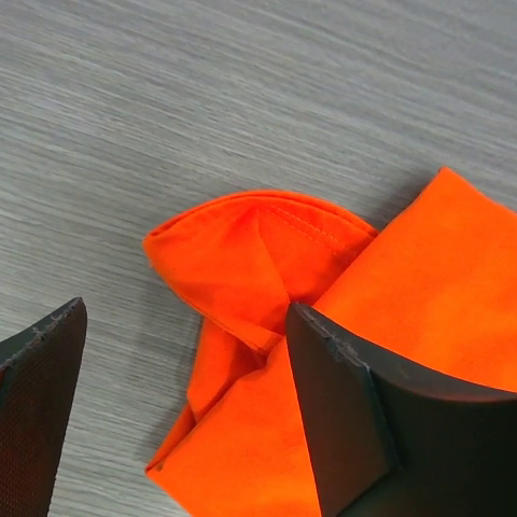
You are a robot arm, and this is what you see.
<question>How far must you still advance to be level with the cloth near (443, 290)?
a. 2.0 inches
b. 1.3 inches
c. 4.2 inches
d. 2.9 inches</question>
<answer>b</answer>
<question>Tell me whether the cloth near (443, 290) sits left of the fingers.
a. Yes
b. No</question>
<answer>b</answer>
